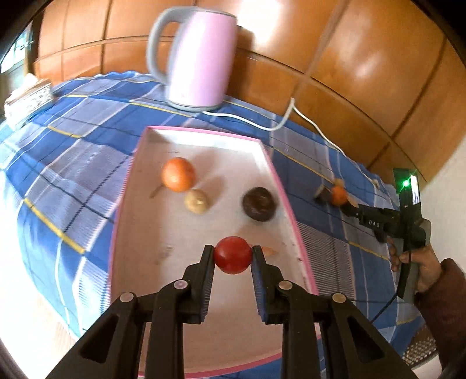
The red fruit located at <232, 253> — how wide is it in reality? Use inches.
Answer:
0.9 in
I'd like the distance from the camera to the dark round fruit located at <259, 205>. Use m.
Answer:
0.208 m or so.
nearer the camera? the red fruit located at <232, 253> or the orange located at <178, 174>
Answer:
Closer: the red fruit
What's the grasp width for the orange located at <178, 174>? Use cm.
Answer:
I'd put it at 3.9 cm.
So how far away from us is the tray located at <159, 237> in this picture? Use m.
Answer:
It's about 0.172 m away.
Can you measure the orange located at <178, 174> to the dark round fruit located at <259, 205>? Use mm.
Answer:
roughly 99 mm
